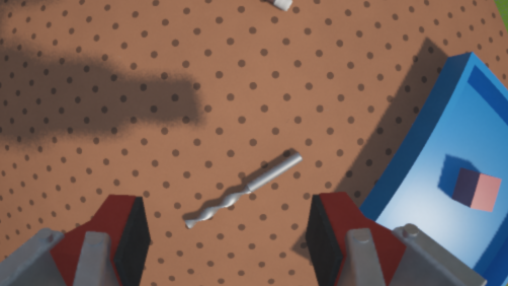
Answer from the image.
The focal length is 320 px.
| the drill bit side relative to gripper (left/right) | Right |
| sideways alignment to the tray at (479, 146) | Right by 17.2 centimeters |
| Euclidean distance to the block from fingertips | 16.1 centimeters |
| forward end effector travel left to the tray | 7.1 centimeters |
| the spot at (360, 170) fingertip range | 11.4 centimeters |
